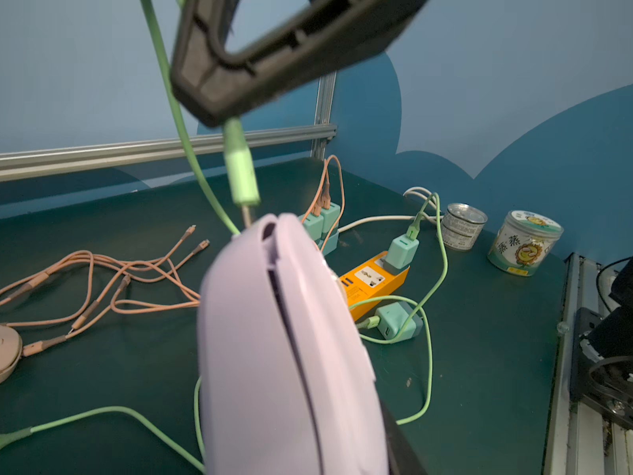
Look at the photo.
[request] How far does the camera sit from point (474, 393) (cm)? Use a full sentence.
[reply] The distance from the camera to point (474, 393) is 27.8 cm.
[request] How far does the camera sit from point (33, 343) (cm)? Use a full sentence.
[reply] The distance from the camera to point (33, 343) is 24.2 cm.
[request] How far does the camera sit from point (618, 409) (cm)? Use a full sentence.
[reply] The distance from the camera to point (618, 409) is 27.7 cm.
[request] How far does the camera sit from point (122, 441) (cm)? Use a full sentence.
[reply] The distance from the camera to point (122, 441) is 19.5 cm.
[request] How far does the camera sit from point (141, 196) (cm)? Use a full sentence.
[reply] The distance from the camera to point (141, 196) is 48.5 cm.
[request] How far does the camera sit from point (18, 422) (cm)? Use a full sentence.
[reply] The distance from the camera to point (18, 422) is 19.3 cm.
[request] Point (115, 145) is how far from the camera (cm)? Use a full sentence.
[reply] Point (115, 145) has a depth from the camera of 47.2 cm.
